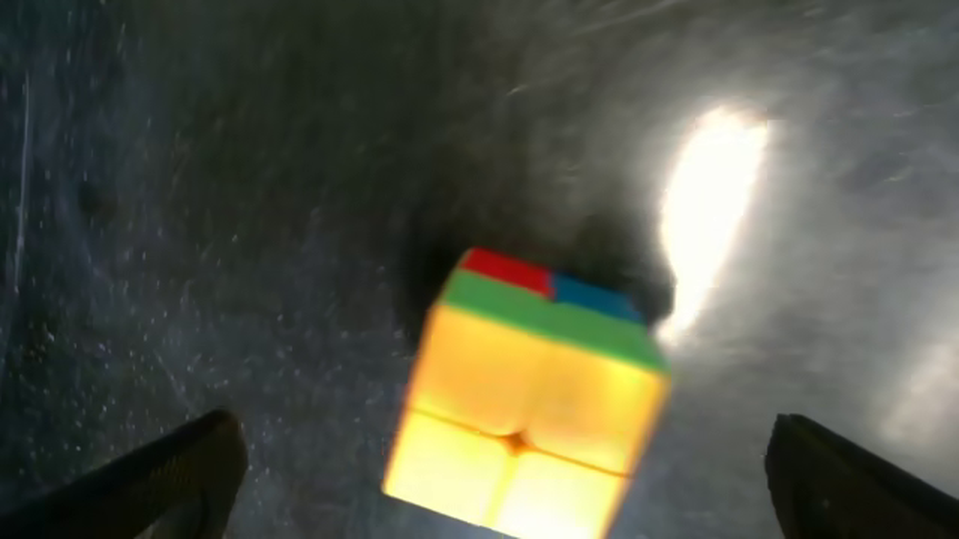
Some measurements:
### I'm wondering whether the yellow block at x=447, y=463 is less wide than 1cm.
No

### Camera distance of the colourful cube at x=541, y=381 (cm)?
About 10.2cm from the camera.

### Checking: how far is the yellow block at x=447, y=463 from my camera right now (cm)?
10.9cm or so.

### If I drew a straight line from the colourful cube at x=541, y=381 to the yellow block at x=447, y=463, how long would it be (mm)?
roughly 29mm

